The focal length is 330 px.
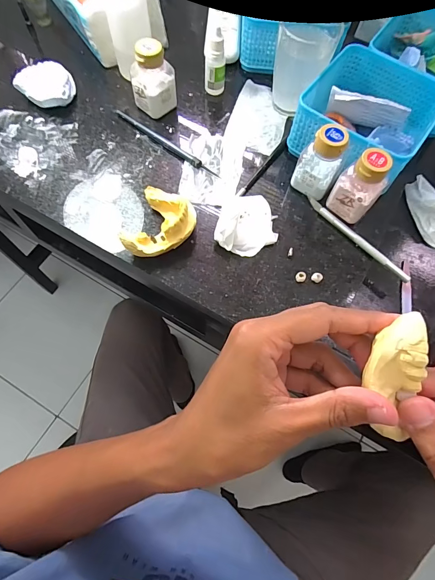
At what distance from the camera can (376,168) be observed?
304mm

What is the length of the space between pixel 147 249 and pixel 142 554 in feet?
0.910

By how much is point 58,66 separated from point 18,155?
125 mm

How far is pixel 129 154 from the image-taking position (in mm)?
386

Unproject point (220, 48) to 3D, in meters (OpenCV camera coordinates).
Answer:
(0.004, -0.278, 0.381)

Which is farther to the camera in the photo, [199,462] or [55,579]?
[55,579]

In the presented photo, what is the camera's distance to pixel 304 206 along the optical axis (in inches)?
14.51

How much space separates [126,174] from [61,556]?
0.355 m

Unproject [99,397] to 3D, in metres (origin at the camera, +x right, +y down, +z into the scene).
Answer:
(-0.203, 0.185, 0.569)

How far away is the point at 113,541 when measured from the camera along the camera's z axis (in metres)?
0.294

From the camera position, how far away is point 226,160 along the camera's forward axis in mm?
388

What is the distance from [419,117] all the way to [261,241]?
0.253 m

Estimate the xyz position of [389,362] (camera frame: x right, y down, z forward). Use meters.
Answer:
(0.087, 0.037, 0.167)

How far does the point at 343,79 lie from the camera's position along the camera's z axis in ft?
1.331

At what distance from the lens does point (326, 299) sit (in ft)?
1.077

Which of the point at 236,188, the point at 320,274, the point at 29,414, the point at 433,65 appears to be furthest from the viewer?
the point at 29,414

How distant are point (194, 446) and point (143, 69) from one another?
39.0cm

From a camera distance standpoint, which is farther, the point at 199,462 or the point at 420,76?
the point at 420,76

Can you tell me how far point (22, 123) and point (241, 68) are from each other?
29.0 centimetres

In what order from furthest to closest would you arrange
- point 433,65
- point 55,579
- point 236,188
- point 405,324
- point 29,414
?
1. point 29,414
2. point 433,65
3. point 236,188
4. point 55,579
5. point 405,324

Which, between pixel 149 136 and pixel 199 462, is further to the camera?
pixel 149 136

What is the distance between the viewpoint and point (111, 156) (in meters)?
0.385

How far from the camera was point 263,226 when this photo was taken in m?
0.347
